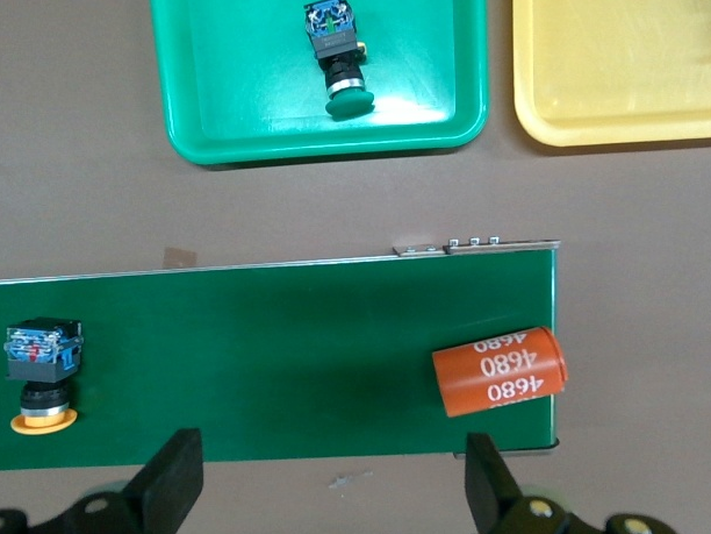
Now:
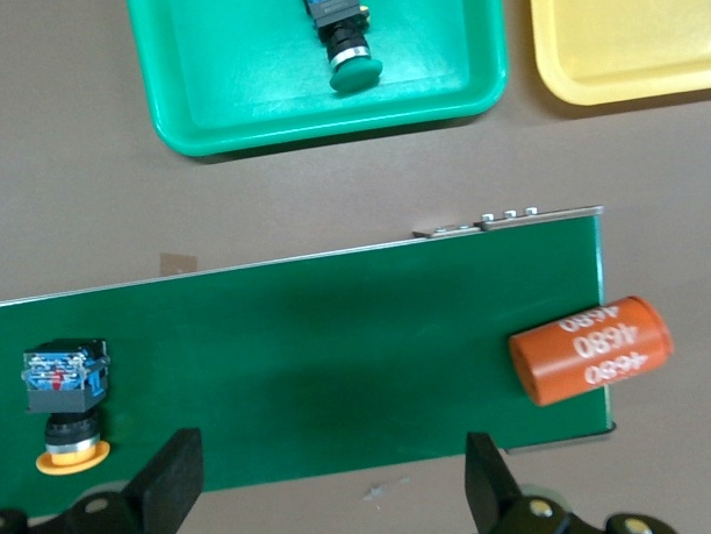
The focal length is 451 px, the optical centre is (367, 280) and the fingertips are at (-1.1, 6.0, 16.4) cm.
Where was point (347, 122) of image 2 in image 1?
[340, 144]
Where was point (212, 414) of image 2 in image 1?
[167, 396]
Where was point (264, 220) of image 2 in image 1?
[259, 225]
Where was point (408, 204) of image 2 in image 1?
[390, 221]
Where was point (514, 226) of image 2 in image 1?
[475, 252]
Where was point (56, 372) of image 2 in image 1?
[33, 346]
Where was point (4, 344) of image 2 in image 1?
out of view
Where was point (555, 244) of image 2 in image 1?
[512, 272]
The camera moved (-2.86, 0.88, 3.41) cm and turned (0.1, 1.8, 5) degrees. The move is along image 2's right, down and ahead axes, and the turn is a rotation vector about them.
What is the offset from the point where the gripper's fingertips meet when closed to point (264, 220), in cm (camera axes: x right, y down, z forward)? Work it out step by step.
In image 1: (259, 225)
Lens distortion: small
Corrected for the turn = (259, 225) rotated by (-0.1, -1.8, -5) degrees = (240, 236)
Parallax in x = 240 - 264 = -24 px
Pixels from centre = 240 - 367 = -127 px
Depth = (focal length × move right - pixels from centre × move ahead) / parallax = (451 × (-2.86) - (-127) × 3.41) / (-24) = (-1289.86 - (-433.07)) / (-24) = -856.79 / (-24) = 35.7 cm
Right of the camera = (x - centre x) × depth / focal length = (264 - 367) × 35.7 / 451 = -8.2 cm
Down from the camera = (y - centre y) × depth / focal length = (220 - 280) × 35.7 / 451 = -4.7 cm
Offset = (right, down, depth) - fingertips = (-8.2, -4.7, 35.7) - (-1.1, 6.0, 16.4) = (-7.1, -10.7, 19.3) cm
Between the fingers? no
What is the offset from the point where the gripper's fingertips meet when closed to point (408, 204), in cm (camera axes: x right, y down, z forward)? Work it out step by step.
In image 1: (390, 221)
Lens distortion: small
Corrected for the turn = (390, 221) rotated by (-0.1, -1.8, -5) degrees = (371, 221)
Parallax in x = 371 - 408 = -37 px
Pixels from centre = 371 - 367 = 4 px
Depth = (focal length × move right - pixels from centre × move ahead) / parallax = (451 × (-2.86) - 4 × 3.41) / (-37) = (-1289.86 - 13.64) / (-37) = -1303.5 / (-37) = 35.2 cm
Right of the camera = (x - centre x) × depth / focal length = (408 - 367) × 35.2 / 451 = 3.2 cm
Down from the camera = (y - centre y) × depth / focal length = (204 - 280) × 35.2 / 451 = -5.9 cm
Offset = (right, down, depth) - fingertips = (3.2, -5.9, 35.2) - (-1.1, 6.0, 16.4) = (4.3, -11.9, 18.8) cm
Between the fingers? no
